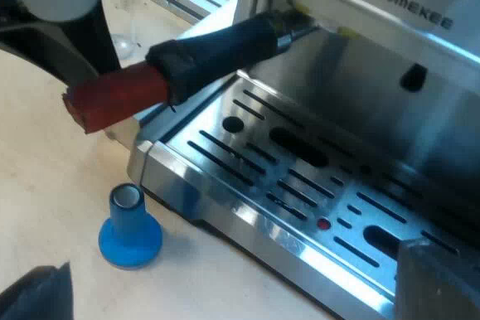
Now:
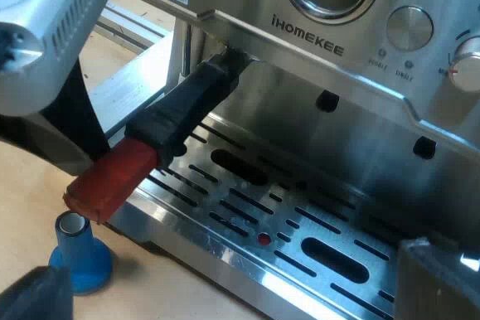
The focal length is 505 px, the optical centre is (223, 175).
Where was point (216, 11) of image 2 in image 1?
out of view
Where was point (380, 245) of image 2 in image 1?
[448, 238]
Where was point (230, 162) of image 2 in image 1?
[288, 141]
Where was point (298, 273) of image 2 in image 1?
[359, 263]
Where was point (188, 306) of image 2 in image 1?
[239, 288]
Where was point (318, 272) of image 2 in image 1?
[381, 263]
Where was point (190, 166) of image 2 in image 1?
[247, 143]
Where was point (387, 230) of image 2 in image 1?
[456, 222]
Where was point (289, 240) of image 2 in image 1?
[350, 226]
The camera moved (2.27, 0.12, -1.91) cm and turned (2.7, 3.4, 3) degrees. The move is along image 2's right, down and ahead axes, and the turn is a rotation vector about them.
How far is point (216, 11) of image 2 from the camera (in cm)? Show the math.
In image 1: out of view, so can't triangulate
Depth by eye ≈ 26.9 cm
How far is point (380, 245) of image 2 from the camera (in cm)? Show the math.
In image 1: (448, 238)
Lens distortion: small
Corrected for the turn = (448, 238) rotated by (-2.7, -3.4, -3) degrees = (418, 250)
Disparity in x = 418 − 380 = 38 px
Pixels from centre = 418 − 223 = 195 px
Depth = (focal length × move right − pixels from centre × move ahead) ÷ disparity = (505 × 2.27 − 195 × (-1.91)) ÷ 38 = (1146.35 − (-372.45)) ÷ 38 = 1518.8 ÷ 38 = 40.0 cm
